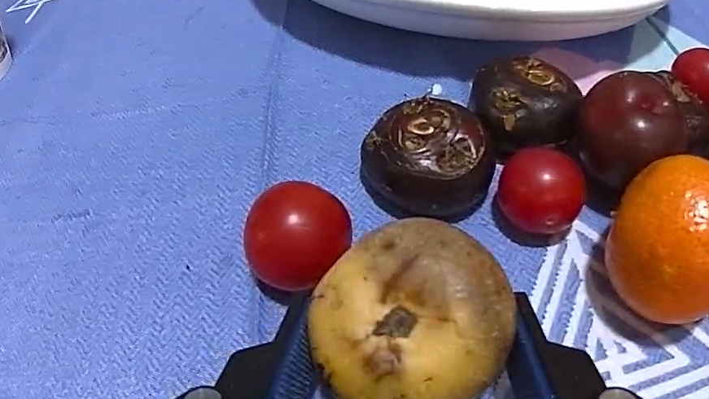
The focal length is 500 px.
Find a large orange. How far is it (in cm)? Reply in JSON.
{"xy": [678, 238], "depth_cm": 10.9}
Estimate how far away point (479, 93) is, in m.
0.17
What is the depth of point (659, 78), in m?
0.18
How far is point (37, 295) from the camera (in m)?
0.13
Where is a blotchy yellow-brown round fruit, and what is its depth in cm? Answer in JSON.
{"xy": [411, 320], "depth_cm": 9.6}
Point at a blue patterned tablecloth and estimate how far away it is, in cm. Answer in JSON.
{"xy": [89, 234], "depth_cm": 15.0}
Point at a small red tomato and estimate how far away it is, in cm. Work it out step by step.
Position in the image: (296, 234)
Edge pixels: (253, 275), (331, 193)
Size in pixels = sqrt((331 - 253)**2 + (275 - 193)**2) = 113 px
Actual size ~ 3.1 cm
Depth = focal length * actual size / size in pixels = 500 * 3.1 / 113 = 13.7 cm
